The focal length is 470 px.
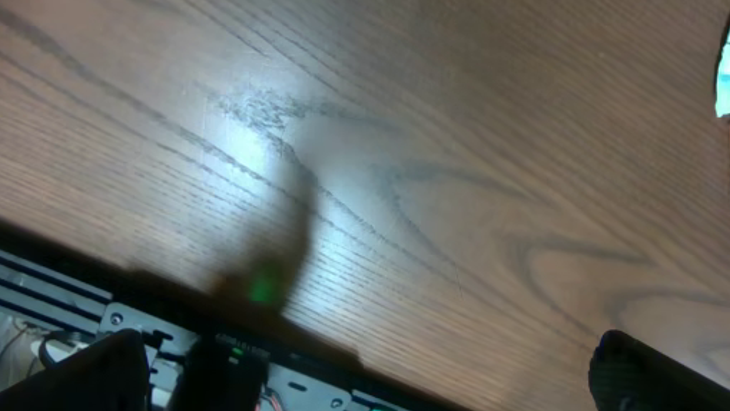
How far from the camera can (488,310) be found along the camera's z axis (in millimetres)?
368

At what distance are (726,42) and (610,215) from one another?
12.4 centimetres

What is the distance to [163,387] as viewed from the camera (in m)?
0.352

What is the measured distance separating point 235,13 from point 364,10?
2.97 inches

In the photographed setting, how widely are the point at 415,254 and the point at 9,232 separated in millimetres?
302

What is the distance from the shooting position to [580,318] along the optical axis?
36.9 cm

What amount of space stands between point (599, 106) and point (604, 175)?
5.0 centimetres

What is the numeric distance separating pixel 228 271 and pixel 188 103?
0.430 feet

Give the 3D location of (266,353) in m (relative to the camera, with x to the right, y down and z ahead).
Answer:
(-0.076, 0.114, 0.364)

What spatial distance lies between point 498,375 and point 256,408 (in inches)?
7.98

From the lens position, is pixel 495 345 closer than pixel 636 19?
No

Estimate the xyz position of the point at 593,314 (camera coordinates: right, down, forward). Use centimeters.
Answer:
(18.1, 8.6, 36.7)

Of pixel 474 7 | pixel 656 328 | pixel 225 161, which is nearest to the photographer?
pixel 474 7

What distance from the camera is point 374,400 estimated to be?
1.275 feet

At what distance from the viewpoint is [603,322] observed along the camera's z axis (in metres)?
0.371

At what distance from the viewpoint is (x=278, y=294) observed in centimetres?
36.5

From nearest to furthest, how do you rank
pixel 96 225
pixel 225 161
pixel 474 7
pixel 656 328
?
pixel 474 7
pixel 225 161
pixel 96 225
pixel 656 328

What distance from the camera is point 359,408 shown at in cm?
39.0

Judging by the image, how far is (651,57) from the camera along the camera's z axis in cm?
27.3

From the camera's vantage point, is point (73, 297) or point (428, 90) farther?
point (73, 297)

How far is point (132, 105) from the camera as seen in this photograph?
0.973 feet

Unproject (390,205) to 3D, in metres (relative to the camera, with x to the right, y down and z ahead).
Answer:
(0.018, 0.000, 0.326)

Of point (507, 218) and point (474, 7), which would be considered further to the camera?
point (507, 218)
